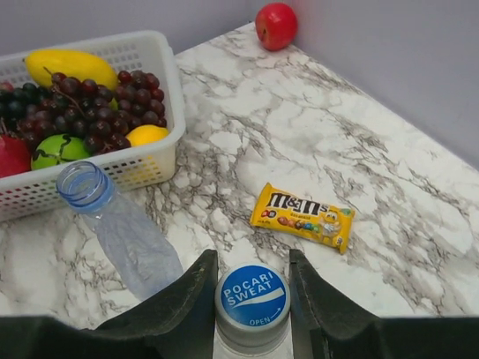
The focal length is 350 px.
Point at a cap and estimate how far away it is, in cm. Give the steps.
Position in the image: (251, 291)
Edges: (252, 264), (252, 354)
Apparent span = 354 − 264 = 90 px
Physical span ≈ 3.5 cm
Distance = focal length × physical span / apparent span = 350 × 3.5 / 90 = 13.6 cm
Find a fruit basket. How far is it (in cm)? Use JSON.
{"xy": [28, 193], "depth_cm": 42.2}
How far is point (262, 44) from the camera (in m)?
0.691
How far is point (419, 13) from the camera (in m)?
0.450
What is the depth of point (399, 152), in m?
0.520
